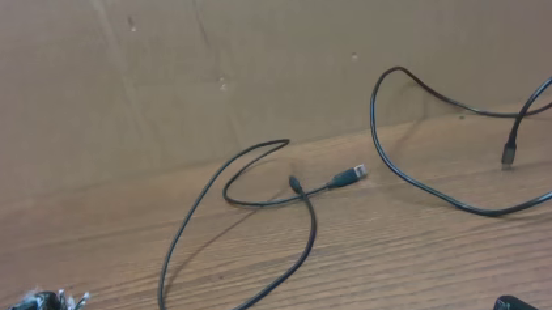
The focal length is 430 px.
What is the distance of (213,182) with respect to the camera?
1.978ft

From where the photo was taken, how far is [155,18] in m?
0.592

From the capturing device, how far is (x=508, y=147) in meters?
0.425

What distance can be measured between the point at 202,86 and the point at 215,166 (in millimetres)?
121

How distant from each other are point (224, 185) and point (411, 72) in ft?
0.984

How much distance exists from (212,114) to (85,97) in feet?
0.649

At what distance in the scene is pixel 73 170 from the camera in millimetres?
710

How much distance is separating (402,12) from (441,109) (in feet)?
0.482

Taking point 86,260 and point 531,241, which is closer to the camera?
point 531,241

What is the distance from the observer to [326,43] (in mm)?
579

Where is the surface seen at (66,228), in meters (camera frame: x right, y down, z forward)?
(-0.293, 0.103, 0.596)

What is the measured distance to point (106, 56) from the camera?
623 mm

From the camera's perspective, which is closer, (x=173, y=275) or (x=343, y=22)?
(x=173, y=275)

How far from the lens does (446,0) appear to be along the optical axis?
0.538m

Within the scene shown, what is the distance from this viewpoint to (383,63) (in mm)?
581

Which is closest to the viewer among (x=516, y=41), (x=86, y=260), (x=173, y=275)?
(x=173, y=275)

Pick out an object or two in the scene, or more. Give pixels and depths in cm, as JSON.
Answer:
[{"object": "brown cardboard wall", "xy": [260, 17], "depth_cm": 57.6}]

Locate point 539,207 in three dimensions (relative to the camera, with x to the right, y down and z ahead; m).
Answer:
(0.237, 0.047, 0.373)
